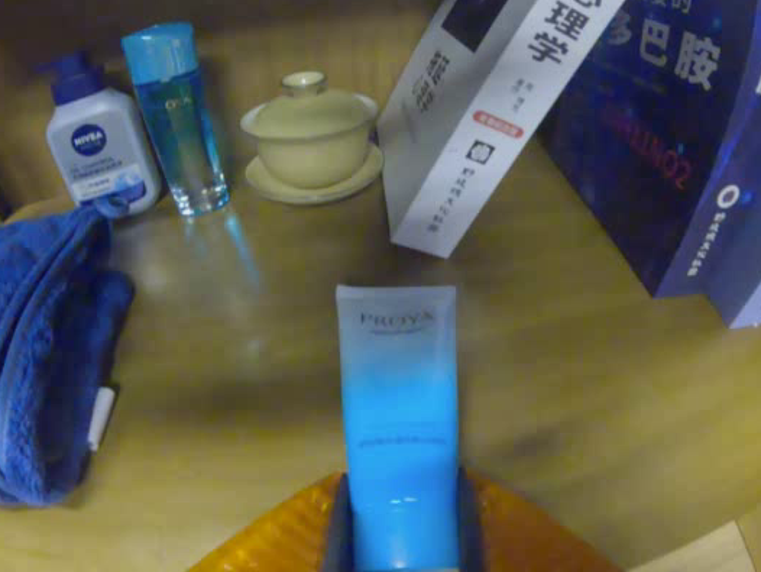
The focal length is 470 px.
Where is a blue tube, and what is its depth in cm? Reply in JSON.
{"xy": [394, 465], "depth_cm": 13.1}
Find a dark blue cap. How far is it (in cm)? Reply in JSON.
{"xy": [80, 77], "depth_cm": 19.4}
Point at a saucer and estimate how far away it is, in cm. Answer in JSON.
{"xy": [265, 183], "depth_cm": 26.6}
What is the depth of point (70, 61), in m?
0.184
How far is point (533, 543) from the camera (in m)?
0.094
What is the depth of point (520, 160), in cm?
32.8
